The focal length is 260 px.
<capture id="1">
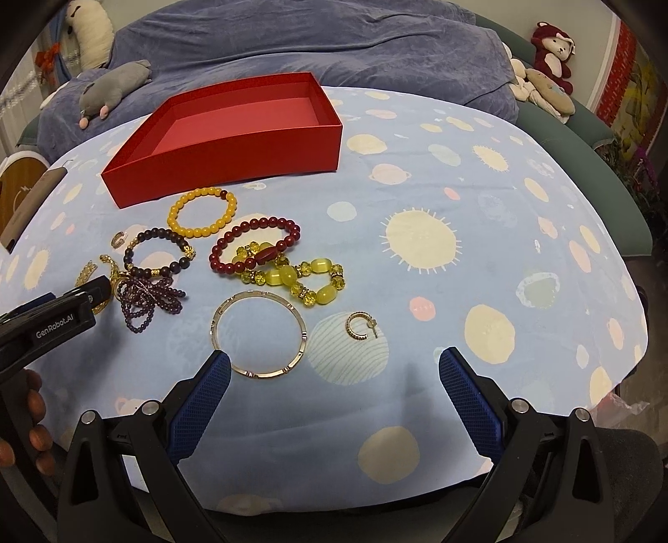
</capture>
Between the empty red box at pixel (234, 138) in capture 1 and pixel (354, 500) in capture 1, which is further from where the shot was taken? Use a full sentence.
Of the pair pixel (354, 500) in capture 1 and the empty red box at pixel (234, 138) in capture 1, the one farther out is the empty red box at pixel (234, 138) in capture 1.
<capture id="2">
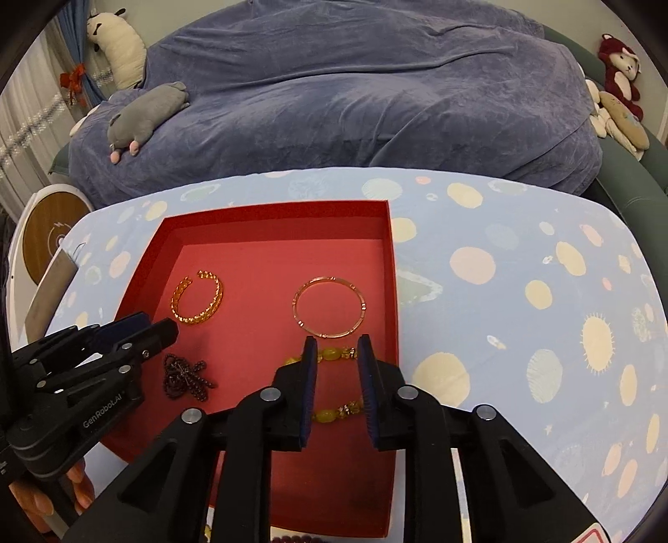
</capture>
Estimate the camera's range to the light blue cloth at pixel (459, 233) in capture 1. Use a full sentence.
From where the picture was taken, the light blue cloth at pixel (459, 233) in capture 1 is about 8.2 inches away.
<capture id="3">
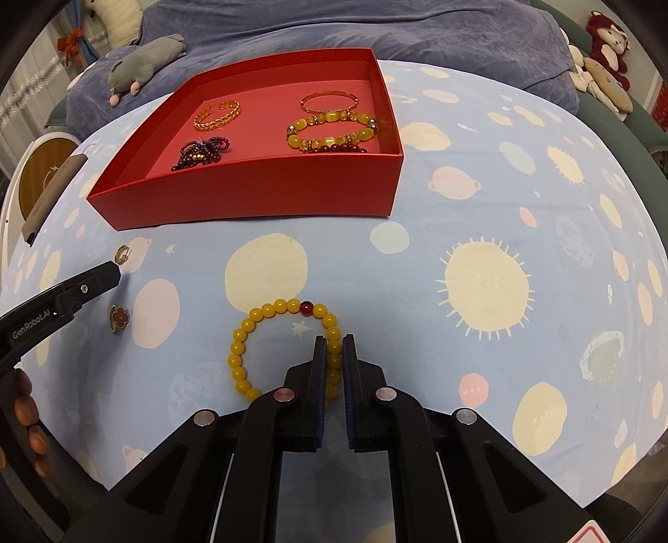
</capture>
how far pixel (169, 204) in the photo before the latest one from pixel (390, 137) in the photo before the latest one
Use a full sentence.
Measured point to point, pixel (169, 204) in the photo before the latest one and pixel (390, 137) in the photo before the latest one are 22.8 inches apart.
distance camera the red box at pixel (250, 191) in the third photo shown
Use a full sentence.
The depth of the red box at pixel (250, 191) in the third photo shown is 5.6 inches.
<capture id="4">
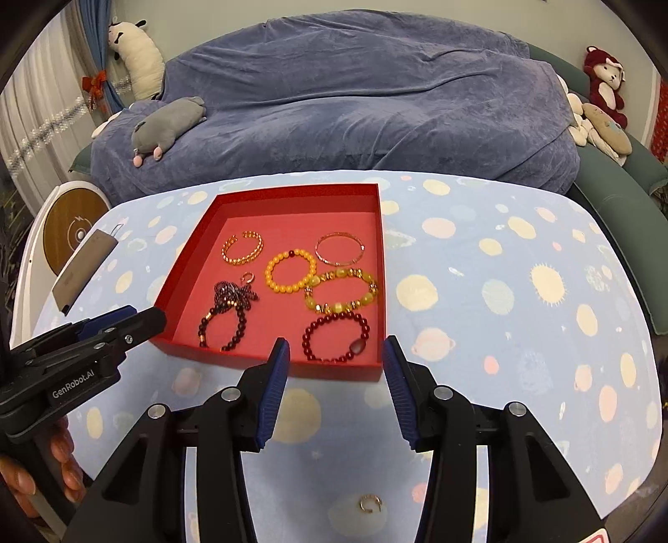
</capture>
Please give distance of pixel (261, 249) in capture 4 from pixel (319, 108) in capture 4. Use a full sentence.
In the real scene, pixel (261, 249) in capture 4 and pixel (319, 108) in capture 4 are separated by 31.3 inches, point to point.
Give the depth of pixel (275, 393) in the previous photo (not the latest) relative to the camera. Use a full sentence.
From where the picture was taken, pixel (275, 393) in the previous photo (not the latest) is about 2.9 inches away.
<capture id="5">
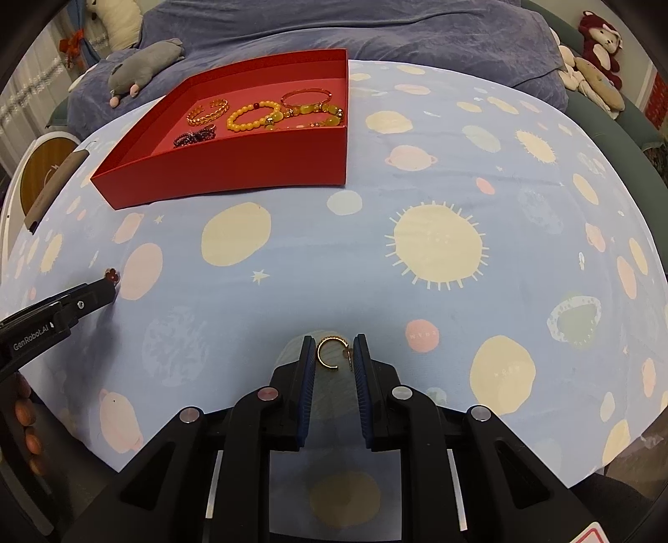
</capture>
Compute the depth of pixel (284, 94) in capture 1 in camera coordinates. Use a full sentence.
In camera coordinates, pixel (284, 94) in capture 1 has a depth of 13.3 inches.
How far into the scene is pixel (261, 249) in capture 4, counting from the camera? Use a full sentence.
The camera is separated from pixel (261, 249) in capture 4 by 13.2 inches.
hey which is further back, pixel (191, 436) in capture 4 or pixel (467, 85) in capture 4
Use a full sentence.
Of pixel (191, 436) in capture 4 and pixel (467, 85) in capture 4, the camera is farther from pixel (467, 85) in capture 4.
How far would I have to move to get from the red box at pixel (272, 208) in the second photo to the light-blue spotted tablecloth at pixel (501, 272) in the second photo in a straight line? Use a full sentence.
Going straight from the red box at pixel (272, 208) in the second photo to the light-blue spotted tablecloth at pixel (501, 272) in the second photo covers 9.0 inches.
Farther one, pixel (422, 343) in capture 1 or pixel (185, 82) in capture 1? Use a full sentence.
From the camera's viewpoint, the farther of pixel (422, 343) in capture 1 and pixel (185, 82) in capture 1 is pixel (185, 82) in capture 1.
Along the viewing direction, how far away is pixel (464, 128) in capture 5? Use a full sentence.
From where the picture was taken, pixel (464, 128) in capture 5 is about 8.7 inches away.
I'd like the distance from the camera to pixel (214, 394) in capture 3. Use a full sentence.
The depth of pixel (214, 394) in capture 3 is 4.8 inches.
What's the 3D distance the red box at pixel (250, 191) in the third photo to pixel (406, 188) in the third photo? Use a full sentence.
A string stretched from the red box at pixel (250, 191) in the third photo to pixel (406, 188) in the third photo would measure 4.2 inches.
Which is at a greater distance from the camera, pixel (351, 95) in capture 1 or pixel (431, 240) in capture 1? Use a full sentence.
Of pixel (351, 95) in capture 1 and pixel (431, 240) in capture 1, the more remote from the camera is pixel (351, 95) in capture 1.
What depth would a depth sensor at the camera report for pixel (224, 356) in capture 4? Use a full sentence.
Pixel (224, 356) in capture 4 is at a depth of 8.0 inches.
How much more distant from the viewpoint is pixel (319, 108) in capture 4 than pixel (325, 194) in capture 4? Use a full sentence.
Pixel (319, 108) in capture 4 sits deeper in the scene than pixel (325, 194) in capture 4, by 19.2 inches.
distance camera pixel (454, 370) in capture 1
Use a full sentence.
From where the picture was taken, pixel (454, 370) in capture 1 is about 3.8 inches away.
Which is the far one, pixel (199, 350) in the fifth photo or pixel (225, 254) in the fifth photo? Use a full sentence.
Of pixel (199, 350) in the fifth photo and pixel (225, 254) in the fifth photo, the camera is farther from pixel (225, 254) in the fifth photo.
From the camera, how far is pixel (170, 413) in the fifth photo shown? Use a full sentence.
Measured from the camera, pixel (170, 413) in the fifth photo shown is 4.5 inches away.
